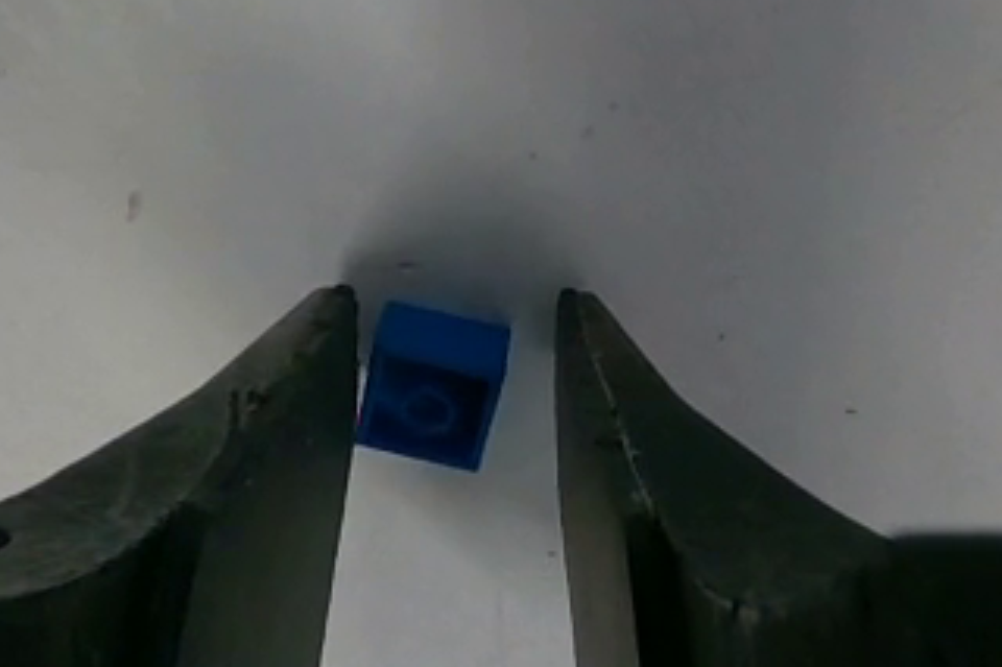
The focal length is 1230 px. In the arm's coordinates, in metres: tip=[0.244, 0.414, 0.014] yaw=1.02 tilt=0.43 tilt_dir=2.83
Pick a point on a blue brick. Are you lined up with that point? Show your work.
Blue brick: at (430, 383)
Where the gripper would land: (451, 321)
Offset right in the picture ≈ -0.002 m
Offset up in the picture ≈ -0.006 m
Picture right, in the arm's axes = (cos(yaw), sin(yaw)) = (cos(1.02), sin(1.02)) = (0.523, 0.852)
Picture up, in the arm's axes = (-sin(yaw), cos(yaw)) = (-0.852, 0.523)
Move = offset right × picture right + offset up × picture up = -0.002 × (0.523, 0.852) + (-0.006) × (-0.852, 0.523) = (0.004, -0.005) m
Target = tip + move = (0.244, 0.414) + (0.004, -0.005) = (0.248, 0.409) m
Distance to move = √(0.004² + (-0.005)²) = 0.006 m
Lined up (within 0.02 m)? 0.006 < 0.02, so yes
